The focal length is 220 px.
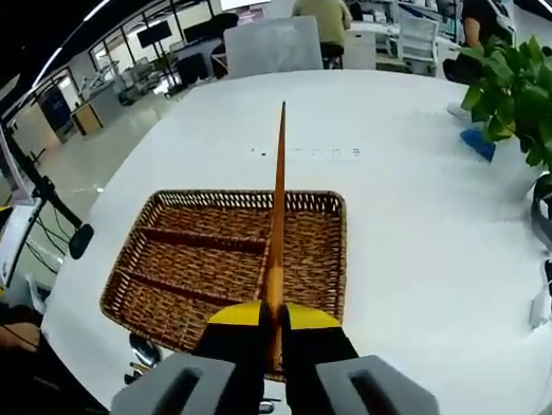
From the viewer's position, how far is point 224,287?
300 millimetres

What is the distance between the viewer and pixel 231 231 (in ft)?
1.18

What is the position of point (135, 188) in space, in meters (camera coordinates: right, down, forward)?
(-0.364, -0.048, 0.498)

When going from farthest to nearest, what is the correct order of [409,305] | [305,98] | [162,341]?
[305,98], [409,305], [162,341]

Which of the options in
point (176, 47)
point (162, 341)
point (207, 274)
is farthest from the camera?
point (176, 47)

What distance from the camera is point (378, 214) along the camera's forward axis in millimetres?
352

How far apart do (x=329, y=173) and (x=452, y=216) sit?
0.26 meters

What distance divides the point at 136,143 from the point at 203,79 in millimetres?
2029

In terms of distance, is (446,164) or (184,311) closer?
(184,311)

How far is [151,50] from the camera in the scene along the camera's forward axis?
3.62 meters

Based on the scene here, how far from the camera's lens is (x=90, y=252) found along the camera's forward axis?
1.282 ft

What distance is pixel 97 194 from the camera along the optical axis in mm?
1998

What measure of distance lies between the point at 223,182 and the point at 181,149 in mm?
223

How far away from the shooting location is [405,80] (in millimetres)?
669

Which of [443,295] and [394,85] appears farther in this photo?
[394,85]

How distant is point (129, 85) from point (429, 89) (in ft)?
18.48

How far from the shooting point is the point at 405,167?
0.40 meters

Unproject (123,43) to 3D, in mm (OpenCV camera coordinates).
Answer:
(-3635, -3943, 3296)

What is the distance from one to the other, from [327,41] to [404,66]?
952 mm

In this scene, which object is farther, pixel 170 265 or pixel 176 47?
pixel 176 47

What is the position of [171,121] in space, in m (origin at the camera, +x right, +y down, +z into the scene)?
(-0.382, -0.319, 0.717)

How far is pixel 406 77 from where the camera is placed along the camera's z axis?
69.0 cm

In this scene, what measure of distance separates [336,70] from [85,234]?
1.04 meters
